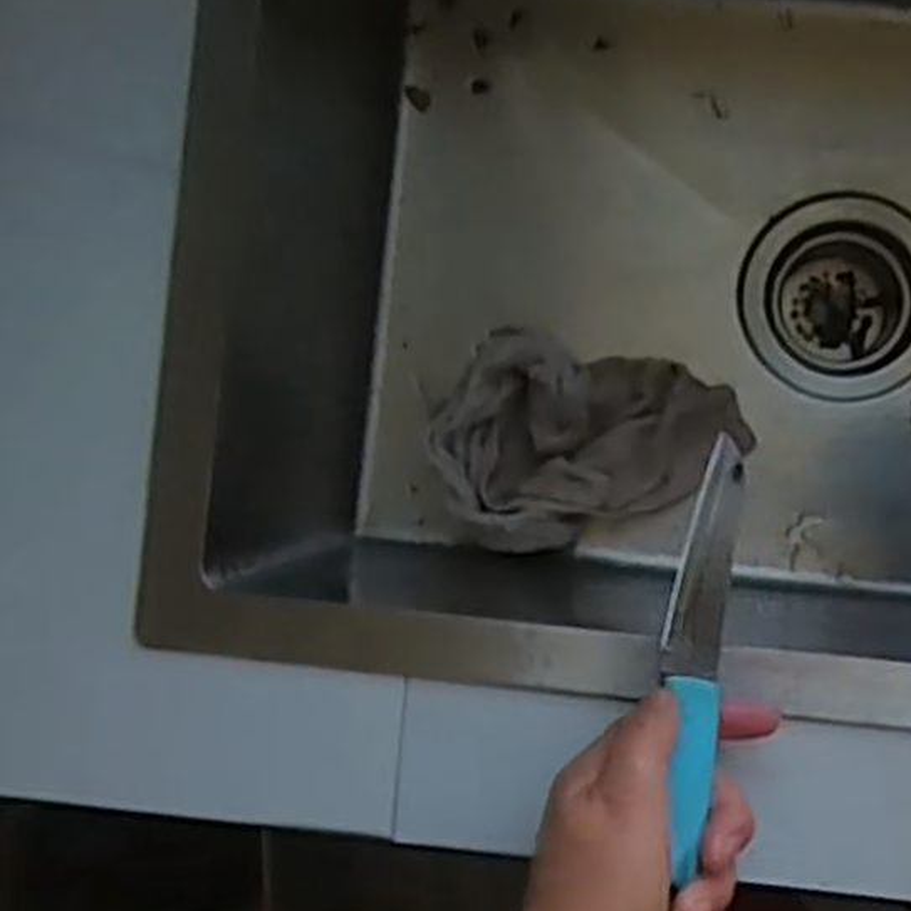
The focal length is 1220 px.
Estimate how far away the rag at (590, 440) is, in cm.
64.1
